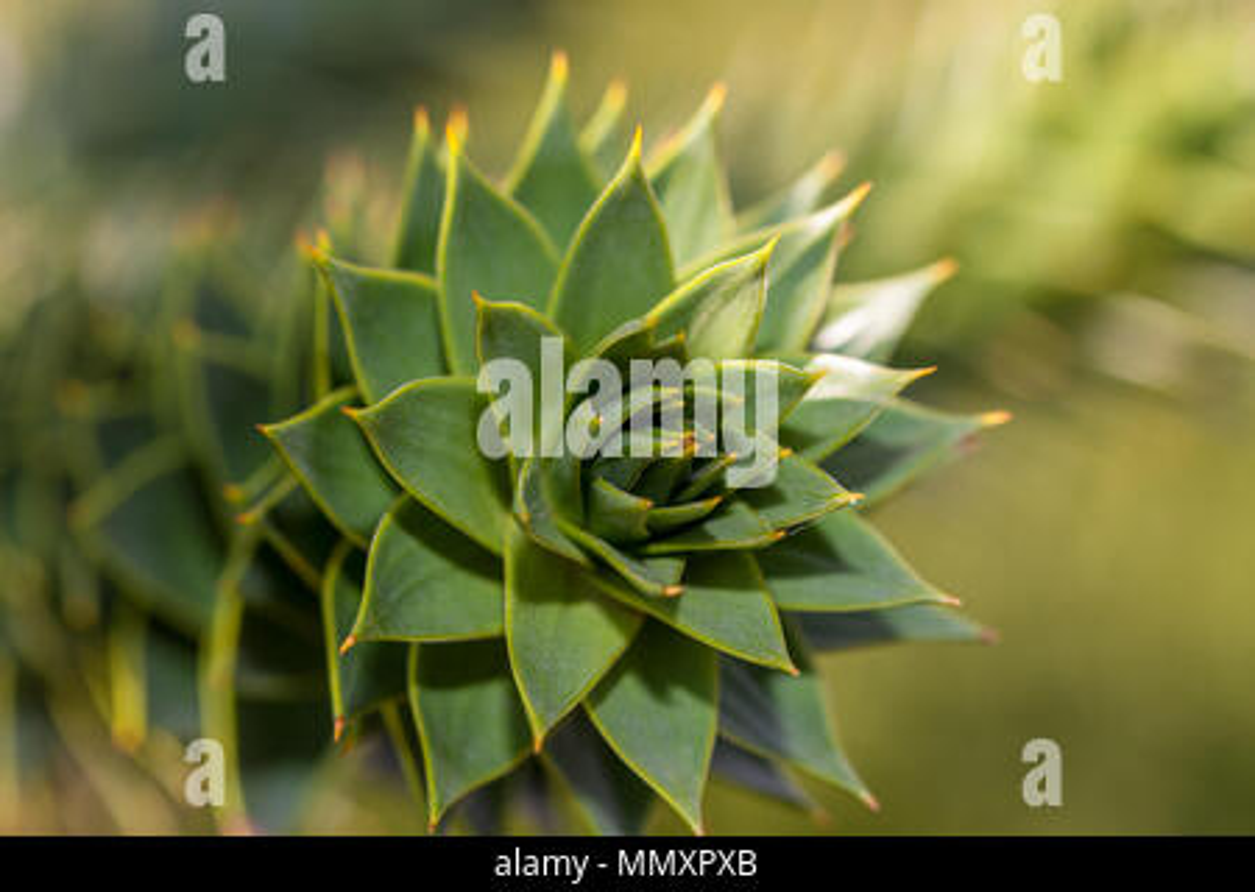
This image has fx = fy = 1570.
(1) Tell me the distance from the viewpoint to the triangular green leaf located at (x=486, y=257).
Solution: Maybe 247 mm.
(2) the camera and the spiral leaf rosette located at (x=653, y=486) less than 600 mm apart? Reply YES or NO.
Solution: YES
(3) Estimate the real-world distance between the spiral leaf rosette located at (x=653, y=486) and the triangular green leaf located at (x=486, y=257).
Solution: About 47 mm.
